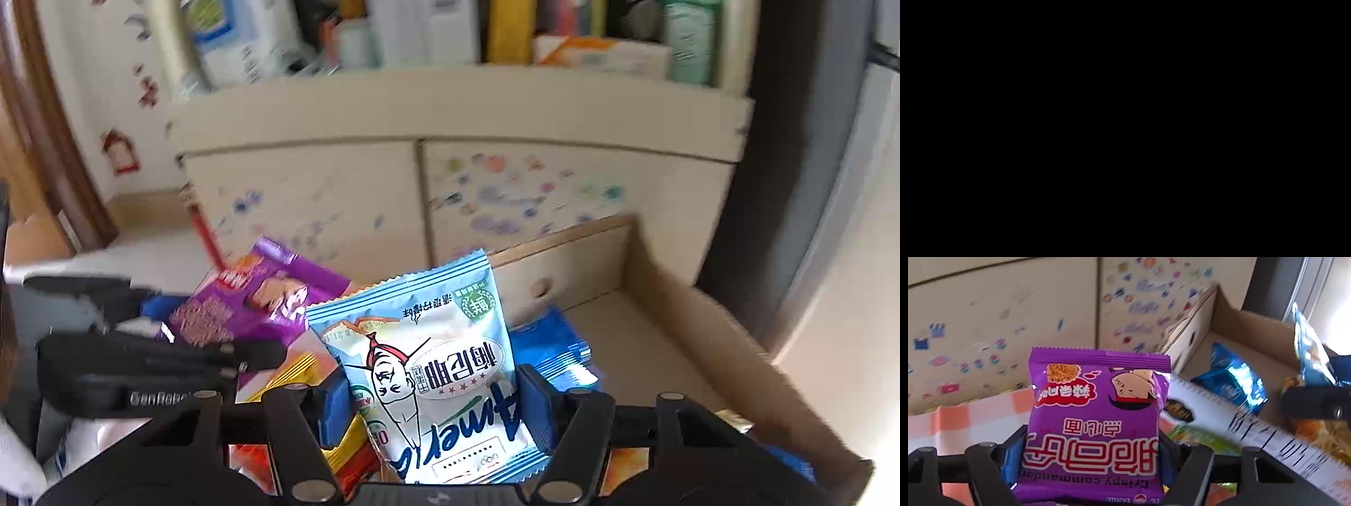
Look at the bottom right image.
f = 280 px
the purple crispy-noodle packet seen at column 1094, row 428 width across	6.2 cm
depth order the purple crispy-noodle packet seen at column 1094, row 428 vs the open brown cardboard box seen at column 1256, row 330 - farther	the open brown cardboard box
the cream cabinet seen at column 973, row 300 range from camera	25.3 cm
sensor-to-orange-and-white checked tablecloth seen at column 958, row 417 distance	29.7 cm
